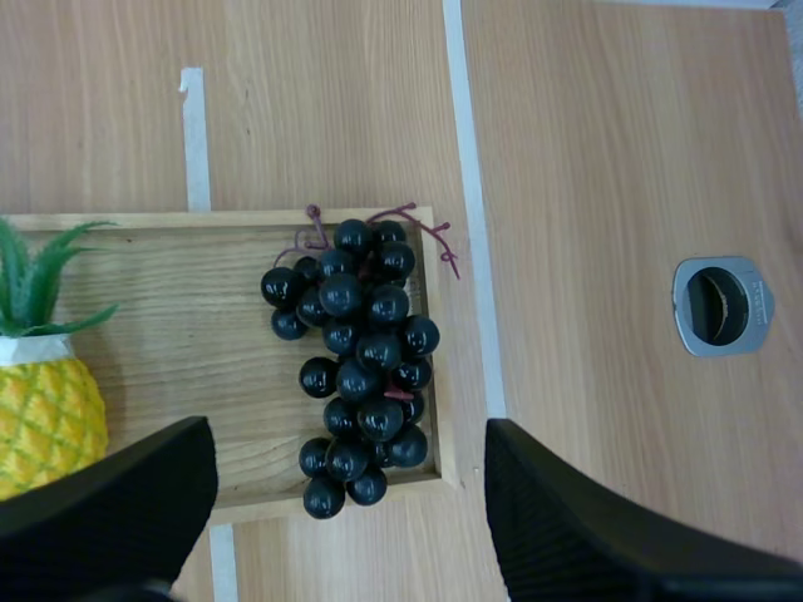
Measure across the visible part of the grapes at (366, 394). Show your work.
Actual size ≈ 13.6 cm
Edges: (334, 231), (386, 490)
Size in pixels = sqrt((386 - 334)^2 + (490 - 231)^2) = 264 px
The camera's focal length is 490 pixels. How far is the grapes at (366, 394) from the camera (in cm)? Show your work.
Depth = focal length * actual size / size in pixels = 490 * 13.6 / 264 = 25.2 cm
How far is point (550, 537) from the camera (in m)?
0.075
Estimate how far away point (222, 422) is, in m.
0.263
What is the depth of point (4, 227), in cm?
20.2
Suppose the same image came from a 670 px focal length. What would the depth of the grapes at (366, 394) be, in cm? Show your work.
Depth = focal length * actual size / size in pixels = 670 * 13.6 / 264 = 34.5 cm
